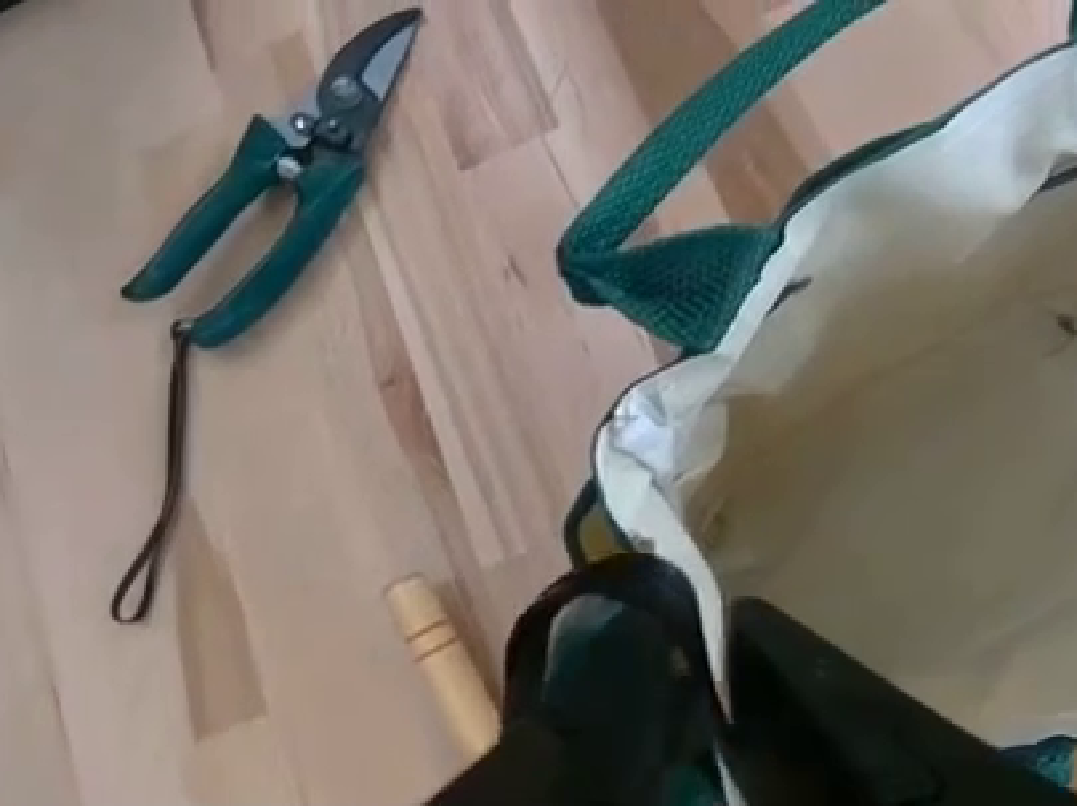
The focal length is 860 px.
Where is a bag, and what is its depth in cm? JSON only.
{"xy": [1041, 429], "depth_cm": 28.4}
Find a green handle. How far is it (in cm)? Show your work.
Location: (248, 176)
Edge pixels: (152, 298), (278, 133)
Apparent span = sqrt((278 - 152)**2 + (298 - 133)**2) = 208 px
True span ~ 8.4 cm
Depth = focal length * true span / apparent span = 860 * 8.4 / 208 = 34.7 cm
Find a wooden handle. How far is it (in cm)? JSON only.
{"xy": [413, 602], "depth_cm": 28.7}
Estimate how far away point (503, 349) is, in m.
0.327
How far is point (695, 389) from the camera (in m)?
0.162
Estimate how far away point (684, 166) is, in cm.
16.8
